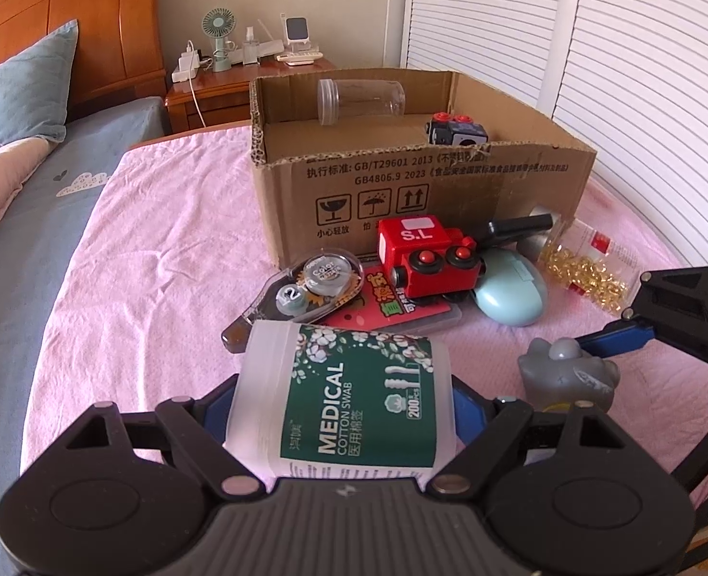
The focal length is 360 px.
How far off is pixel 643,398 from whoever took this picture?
I'd say 0.164 m.
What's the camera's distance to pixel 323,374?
I'd estimate 0.126 m.
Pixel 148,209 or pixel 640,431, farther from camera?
My answer is pixel 148,209.
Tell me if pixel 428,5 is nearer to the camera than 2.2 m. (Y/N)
Y
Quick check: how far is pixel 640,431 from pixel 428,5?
It's about 1.242 m.
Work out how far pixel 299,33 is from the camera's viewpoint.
Somewhere near 0.848 m.
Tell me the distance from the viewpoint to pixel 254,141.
Estimated at 0.188 m.
